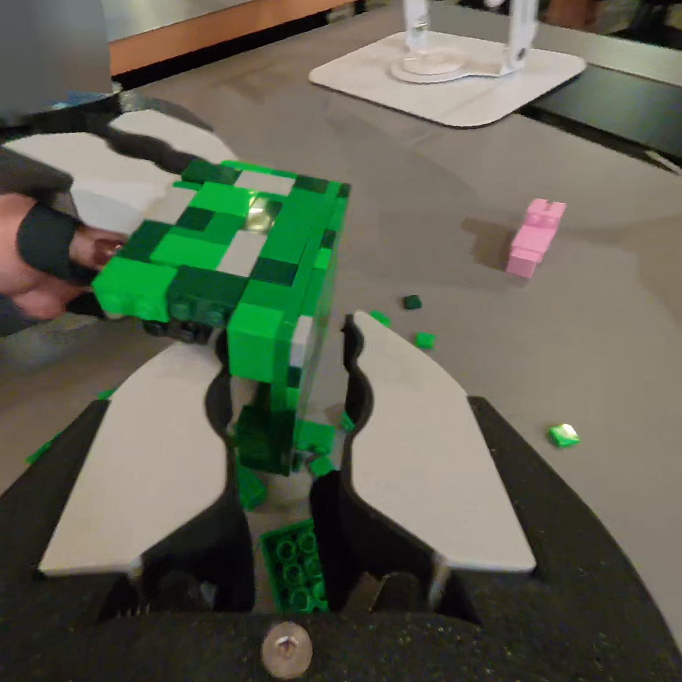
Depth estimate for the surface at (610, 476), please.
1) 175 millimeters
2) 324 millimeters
1)

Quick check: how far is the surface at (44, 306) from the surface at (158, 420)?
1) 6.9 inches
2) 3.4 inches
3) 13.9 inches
1)

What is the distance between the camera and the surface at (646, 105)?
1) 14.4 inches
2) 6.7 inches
1)

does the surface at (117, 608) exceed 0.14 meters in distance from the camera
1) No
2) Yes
1)

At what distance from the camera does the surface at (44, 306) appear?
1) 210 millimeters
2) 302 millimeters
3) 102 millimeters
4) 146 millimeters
1)

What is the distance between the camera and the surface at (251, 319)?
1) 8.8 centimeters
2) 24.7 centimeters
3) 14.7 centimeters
1)

